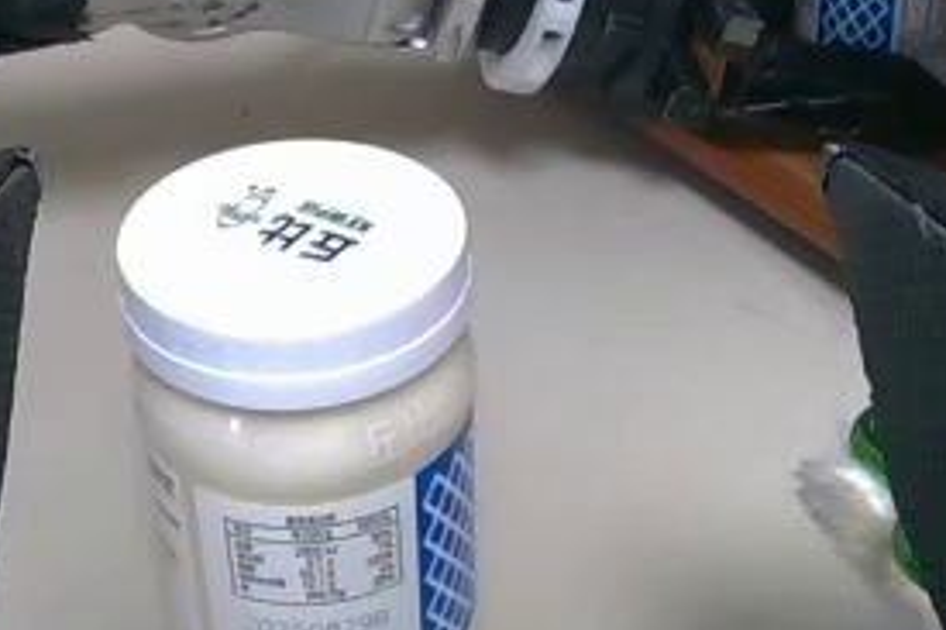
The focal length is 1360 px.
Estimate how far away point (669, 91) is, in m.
0.350
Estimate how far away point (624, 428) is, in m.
0.283
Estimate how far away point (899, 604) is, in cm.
14.7
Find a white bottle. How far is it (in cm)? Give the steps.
Position in the image: (297, 270)
Endpoints: (150, 462), (472, 433)
Size in pixels = √((472 - 150)² + (462 - 433)²) = 323 px
Actual size ≈ 5.0 cm
Distance from the camera = focal length · actual size / size in pixels = 1360 · 5.0 / 323 = 21.1 cm
